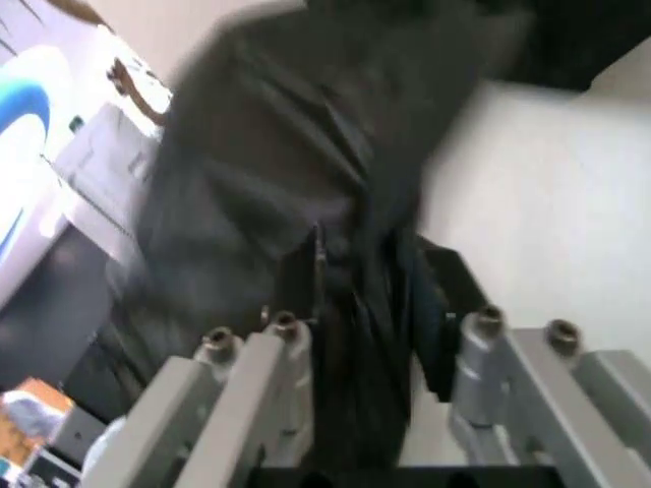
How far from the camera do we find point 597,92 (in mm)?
366

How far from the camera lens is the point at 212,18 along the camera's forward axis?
54.3 cm

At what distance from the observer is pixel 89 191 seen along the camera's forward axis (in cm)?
114.3

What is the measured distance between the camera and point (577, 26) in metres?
0.307

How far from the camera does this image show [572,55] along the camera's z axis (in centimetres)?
32.4

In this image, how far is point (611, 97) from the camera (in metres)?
0.362

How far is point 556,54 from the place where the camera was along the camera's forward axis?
0.329 m

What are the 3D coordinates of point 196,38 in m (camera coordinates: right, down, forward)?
(-0.223, -0.278, 0.584)

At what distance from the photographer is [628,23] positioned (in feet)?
0.960

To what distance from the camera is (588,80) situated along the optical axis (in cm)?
34.3
